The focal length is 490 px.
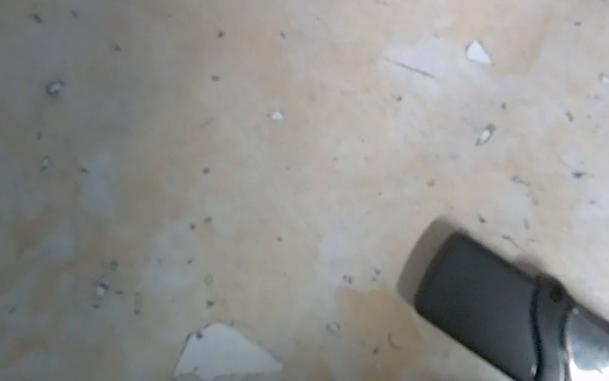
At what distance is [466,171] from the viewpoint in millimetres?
94

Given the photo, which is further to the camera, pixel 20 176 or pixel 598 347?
pixel 20 176

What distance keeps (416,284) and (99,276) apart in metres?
0.062

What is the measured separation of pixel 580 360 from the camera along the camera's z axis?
0.082 metres

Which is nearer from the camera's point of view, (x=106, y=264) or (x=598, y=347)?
(x=598, y=347)

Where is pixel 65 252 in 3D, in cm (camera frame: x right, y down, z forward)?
(-4.5, 1.1, 10.9)

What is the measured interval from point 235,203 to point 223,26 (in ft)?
0.112

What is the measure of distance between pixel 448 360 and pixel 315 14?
0.231 ft

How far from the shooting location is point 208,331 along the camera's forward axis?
0.337ft

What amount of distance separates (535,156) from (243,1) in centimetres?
6.7

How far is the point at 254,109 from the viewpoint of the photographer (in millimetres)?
103

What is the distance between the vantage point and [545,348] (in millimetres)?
83

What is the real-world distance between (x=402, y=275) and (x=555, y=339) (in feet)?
0.100

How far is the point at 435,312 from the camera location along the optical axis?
0.289 feet

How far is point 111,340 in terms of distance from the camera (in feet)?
0.349

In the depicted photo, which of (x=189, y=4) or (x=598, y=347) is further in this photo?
(x=189, y=4)

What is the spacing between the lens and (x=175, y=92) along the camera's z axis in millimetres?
107

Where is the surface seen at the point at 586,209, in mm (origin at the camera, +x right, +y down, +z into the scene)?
(56, 4, 89)

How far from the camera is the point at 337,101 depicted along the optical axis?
0.329 ft

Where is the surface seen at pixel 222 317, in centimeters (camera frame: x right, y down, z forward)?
(-1.5, 2.3, 10.2)

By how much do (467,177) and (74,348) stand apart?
83 mm
